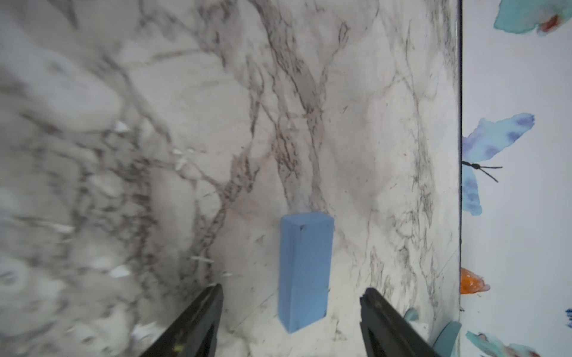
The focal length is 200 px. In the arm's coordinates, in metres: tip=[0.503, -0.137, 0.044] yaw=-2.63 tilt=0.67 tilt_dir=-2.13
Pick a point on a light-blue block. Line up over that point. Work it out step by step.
Light-blue block: at (307, 241)
Spot straight below the gripper: (264, 269)
Offset right in the picture ~ 0.016 m
Offset up in the picture ~ 0.018 m
Picture right, in the arm's axes = (cos(yaw), sin(yaw)) = (cos(-2.63), sin(-2.63)) = (-0.872, -0.490)
Picture up, in the arm's axes = (-sin(yaw), cos(yaw)) = (0.490, -0.872)
Move = offset right * picture right + offset up * picture up = 0.016 * (-0.872, -0.490) + 0.018 * (0.490, -0.872) = (-0.005, -0.024) m
New position = tip + move = (0.503, -0.137) + (-0.005, -0.024) = (0.498, -0.161) m
Distance to move = sqrt((-0.005)**2 + (-0.024)**2) = 0.025 m
Lined up to begin with (within 0.02 m)? 0.025 >= 0.02, so no
